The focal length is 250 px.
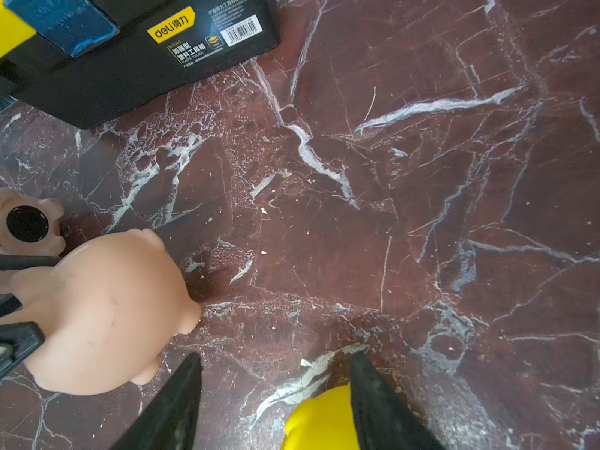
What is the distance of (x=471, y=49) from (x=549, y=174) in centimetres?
12.0

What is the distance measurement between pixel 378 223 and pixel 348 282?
5.6 cm

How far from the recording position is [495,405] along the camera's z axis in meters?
0.194

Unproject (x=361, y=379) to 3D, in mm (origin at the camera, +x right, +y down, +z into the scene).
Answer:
(19, 47, 86)

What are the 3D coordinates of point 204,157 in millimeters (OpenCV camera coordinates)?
(-118, -76, 296)

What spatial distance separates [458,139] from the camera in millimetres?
231

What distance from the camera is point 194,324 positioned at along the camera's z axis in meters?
0.217

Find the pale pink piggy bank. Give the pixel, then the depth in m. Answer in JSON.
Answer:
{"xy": [2, 226], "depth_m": 0.259}

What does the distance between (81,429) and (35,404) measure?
0.091 m

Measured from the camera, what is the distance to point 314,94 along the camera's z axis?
0.273m

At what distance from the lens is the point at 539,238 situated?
0.676 ft

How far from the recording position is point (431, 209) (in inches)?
8.91

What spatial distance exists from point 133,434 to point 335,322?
0.187m

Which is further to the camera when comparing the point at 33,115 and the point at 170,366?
the point at 33,115

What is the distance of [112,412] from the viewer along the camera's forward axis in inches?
10.47

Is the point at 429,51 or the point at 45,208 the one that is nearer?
the point at 429,51

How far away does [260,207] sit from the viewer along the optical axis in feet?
0.872

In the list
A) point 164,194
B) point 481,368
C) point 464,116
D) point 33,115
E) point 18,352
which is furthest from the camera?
point 33,115
